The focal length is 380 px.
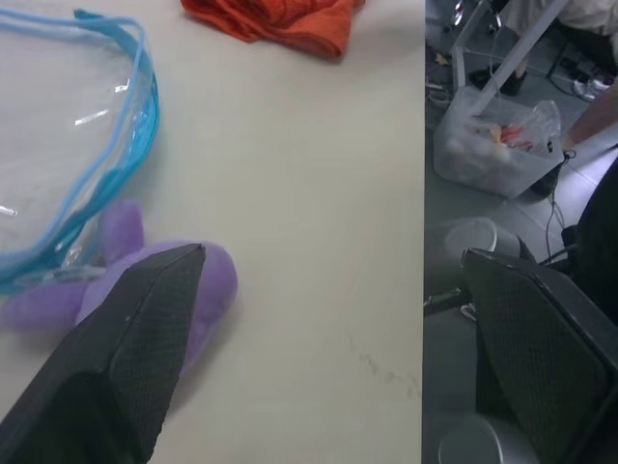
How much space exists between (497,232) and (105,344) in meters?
0.470

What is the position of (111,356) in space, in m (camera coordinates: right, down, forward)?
(-0.030, 0.019, 0.058)

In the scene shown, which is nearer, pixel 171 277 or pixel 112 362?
pixel 112 362

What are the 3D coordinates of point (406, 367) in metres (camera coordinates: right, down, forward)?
(0.065, 0.089, 0.253)

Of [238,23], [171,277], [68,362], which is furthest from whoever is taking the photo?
[238,23]

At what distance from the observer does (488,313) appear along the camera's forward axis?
9.0 cm

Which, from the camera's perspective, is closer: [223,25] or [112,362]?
[112,362]

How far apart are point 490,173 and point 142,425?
53.14 inches

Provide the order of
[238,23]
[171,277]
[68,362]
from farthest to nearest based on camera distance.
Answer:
[238,23]
[171,277]
[68,362]

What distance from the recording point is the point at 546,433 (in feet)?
0.222

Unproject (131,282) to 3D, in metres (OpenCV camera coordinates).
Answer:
(-0.033, 0.009, 0.072)

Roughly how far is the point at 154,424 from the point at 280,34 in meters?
0.439

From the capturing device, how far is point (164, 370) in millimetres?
75

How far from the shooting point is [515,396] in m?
0.077

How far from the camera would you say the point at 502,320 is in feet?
0.273

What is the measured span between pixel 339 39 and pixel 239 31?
114 millimetres

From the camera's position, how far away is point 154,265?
3.07 inches

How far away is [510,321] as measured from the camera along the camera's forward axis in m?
0.080

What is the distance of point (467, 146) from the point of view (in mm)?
1186

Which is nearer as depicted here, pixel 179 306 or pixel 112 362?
pixel 112 362

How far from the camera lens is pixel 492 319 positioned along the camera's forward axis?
0.287ft

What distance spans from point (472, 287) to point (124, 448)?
8.6 centimetres
